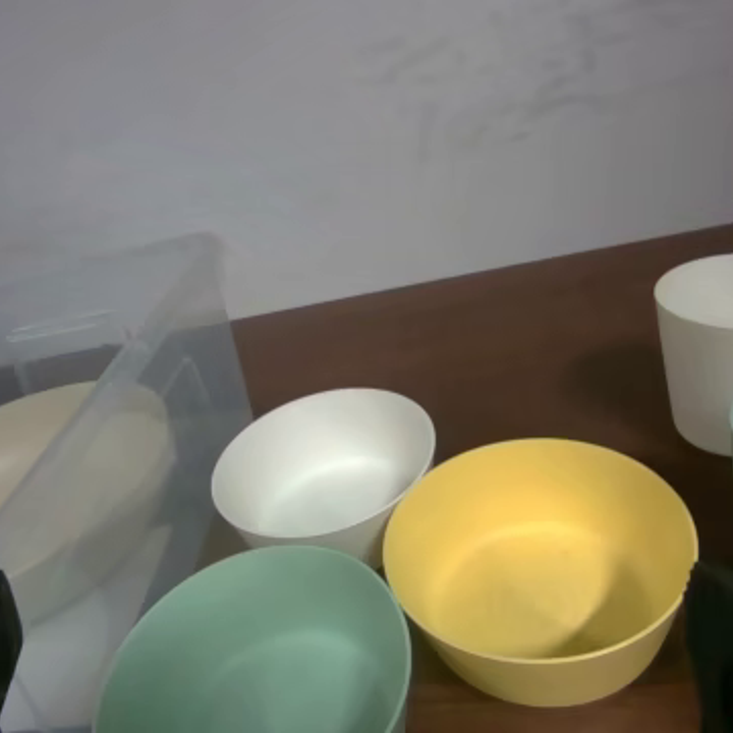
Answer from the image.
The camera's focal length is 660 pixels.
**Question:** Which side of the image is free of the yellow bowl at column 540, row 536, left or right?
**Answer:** left

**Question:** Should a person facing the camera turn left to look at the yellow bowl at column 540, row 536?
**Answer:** yes

